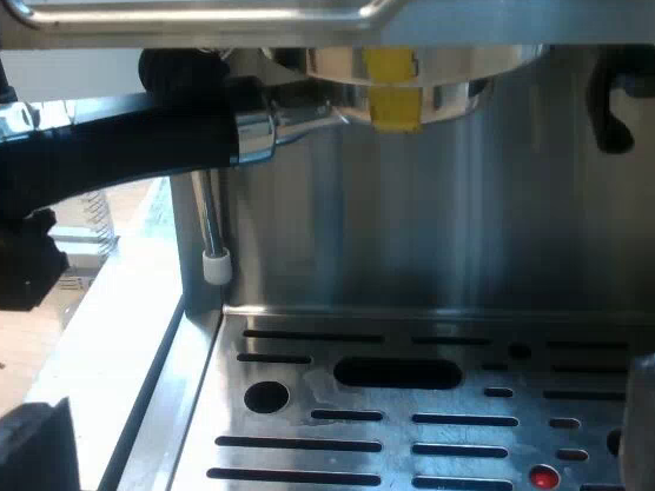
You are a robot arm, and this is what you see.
> Tell me how far into the scene the spot at pixel [514, 245] sits, measured from the camera. Use cm. Round it. Just the number.
32
> Tell me how far into the scene the spot at pixel [475, 360] sits, measured from the camera. Use cm. Round it. Just the number.
32
> Tell me how far into the scene the spot at pixel [607, 42] sits, measured from the camera. Use cm. Round it. Just the number.
16
> Tell me how far into the scene the spot at pixel [219, 42] sits, measured from the camera. Use cm. Round it. Just the number.
17
> Tell me how far into the scene the spot at pixel [536, 251] sits, measured from the camera. Use cm. Round it. Just the number.
32
